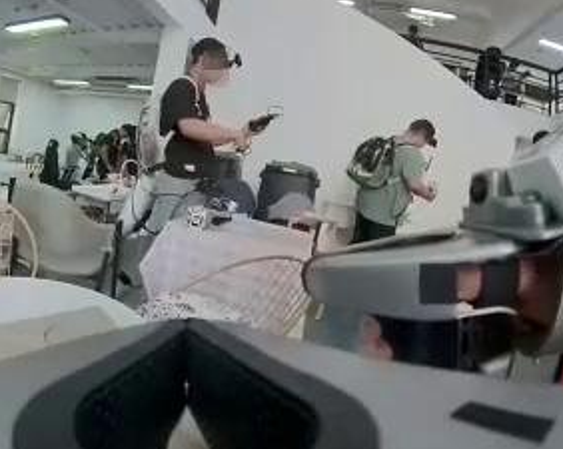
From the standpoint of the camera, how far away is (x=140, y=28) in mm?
3105

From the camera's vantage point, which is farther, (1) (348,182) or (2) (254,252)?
(1) (348,182)

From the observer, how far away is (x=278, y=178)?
9.688 ft

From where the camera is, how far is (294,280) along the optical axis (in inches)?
48.65

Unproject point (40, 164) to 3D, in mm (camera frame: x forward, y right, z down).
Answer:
(3961, -4016, -921)

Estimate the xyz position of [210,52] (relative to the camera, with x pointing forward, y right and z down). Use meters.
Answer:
(1.353, -0.323, -0.873)

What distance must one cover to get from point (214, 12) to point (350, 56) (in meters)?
1.91

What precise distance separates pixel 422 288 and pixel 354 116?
3669mm

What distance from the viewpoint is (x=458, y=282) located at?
137 mm

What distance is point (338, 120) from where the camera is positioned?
11.491 feet

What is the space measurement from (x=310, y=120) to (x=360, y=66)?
895 mm

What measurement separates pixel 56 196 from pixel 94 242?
25.4 cm

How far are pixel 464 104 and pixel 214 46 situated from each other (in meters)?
3.31

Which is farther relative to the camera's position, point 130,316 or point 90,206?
point 90,206

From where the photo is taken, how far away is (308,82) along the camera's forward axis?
11.323 feet

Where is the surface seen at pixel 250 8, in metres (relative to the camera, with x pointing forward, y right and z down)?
(3.350, -0.252, -2.782)

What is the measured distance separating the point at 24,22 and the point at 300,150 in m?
3.75

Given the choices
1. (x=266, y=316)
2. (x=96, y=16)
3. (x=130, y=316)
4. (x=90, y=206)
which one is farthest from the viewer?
(x=96, y=16)

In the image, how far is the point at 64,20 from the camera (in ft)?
7.39

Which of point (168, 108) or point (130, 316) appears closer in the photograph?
point (130, 316)

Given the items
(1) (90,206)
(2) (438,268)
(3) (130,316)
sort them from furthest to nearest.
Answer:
(1) (90,206), (3) (130,316), (2) (438,268)

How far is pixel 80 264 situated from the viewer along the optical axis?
1.04m

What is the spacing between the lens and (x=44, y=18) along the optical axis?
7.077ft
